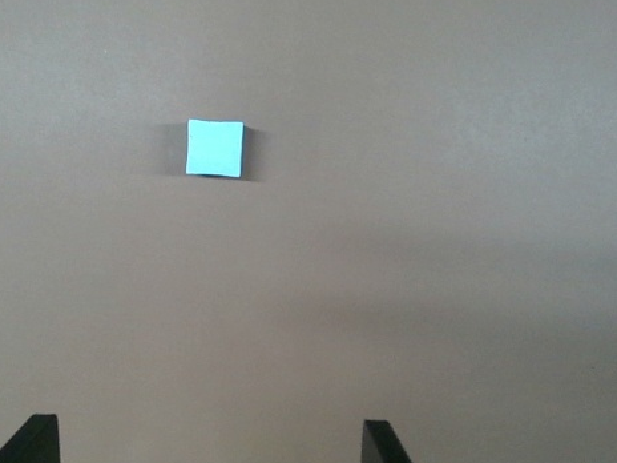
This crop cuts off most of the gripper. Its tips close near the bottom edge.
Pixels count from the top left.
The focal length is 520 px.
> State the distance between the gripper fingertips and the blue block. Measure in cm.
about 44.2 centimeters
